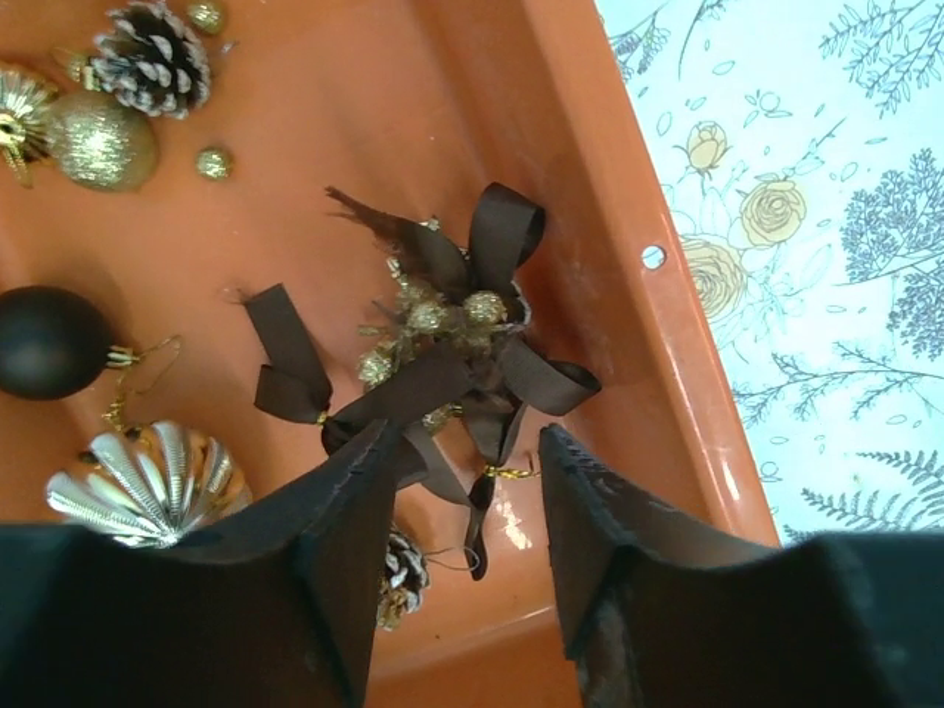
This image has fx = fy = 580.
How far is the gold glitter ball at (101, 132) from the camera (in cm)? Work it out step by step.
Real size ~ 3.6 cm
Edges: (101, 93), (101, 191)
Size in pixels = 191 - 93 = 98 px
Distance = focal length * real size / size in pixels = 580 * 3.6 / 98 = 21.3 cm
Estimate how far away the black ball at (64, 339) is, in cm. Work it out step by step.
Real size ~ 4.4 cm
Edges: (64, 289), (64, 397)
Size in pixels = 397 - 289 = 108 px
Distance = focal length * real size / size in pixels = 580 * 4.4 / 108 = 23.6 cm
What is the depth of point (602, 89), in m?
0.136
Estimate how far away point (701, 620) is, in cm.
4.8
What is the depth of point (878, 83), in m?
0.228
